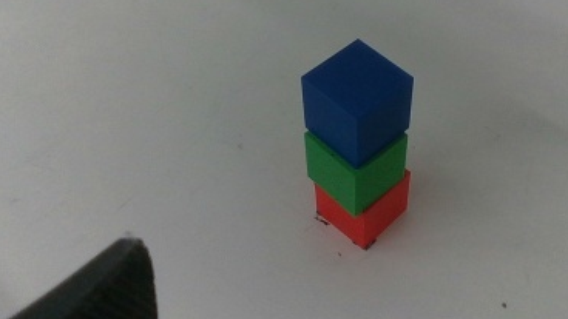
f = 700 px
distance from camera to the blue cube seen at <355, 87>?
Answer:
39.4 centimetres
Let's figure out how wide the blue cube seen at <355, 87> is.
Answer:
6.5 centimetres
